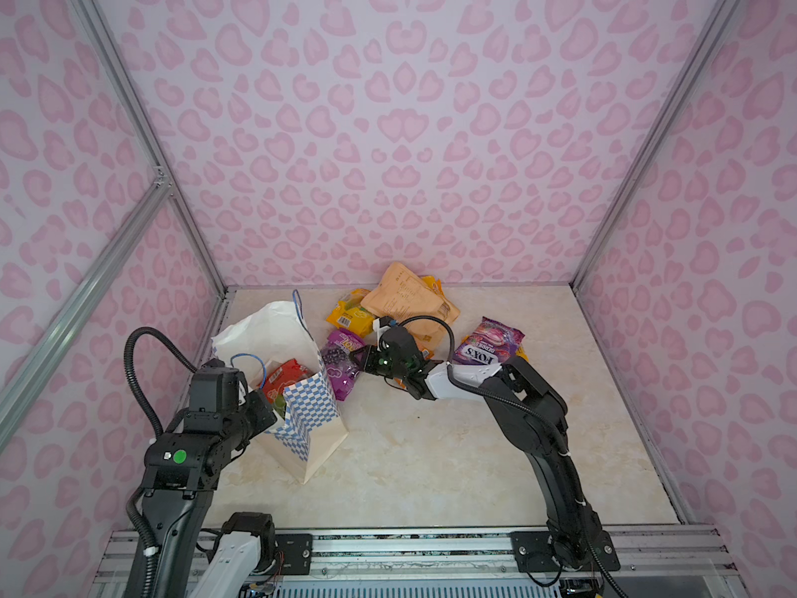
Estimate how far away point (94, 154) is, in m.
0.734
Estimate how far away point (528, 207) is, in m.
1.055
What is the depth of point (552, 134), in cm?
90.2
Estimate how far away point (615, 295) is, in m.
1.094
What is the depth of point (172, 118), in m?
0.854
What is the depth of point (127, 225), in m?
0.802
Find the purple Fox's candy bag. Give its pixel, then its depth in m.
(490, 342), 0.986 m
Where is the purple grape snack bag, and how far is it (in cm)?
(343, 373), 92.3 cm
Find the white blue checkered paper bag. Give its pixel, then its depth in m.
(311, 425), 0.812 m
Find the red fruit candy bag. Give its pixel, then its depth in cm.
(277, 379), 92.9 cm
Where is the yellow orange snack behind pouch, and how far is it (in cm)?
(429, 279), 117.8 cm
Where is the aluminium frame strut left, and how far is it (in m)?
(162, 179), 0.915 m
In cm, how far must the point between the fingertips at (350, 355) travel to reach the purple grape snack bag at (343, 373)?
7.0
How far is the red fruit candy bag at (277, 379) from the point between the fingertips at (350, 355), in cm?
19.5
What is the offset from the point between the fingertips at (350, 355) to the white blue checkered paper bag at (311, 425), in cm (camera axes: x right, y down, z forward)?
-7.3, 13.8, -16.6
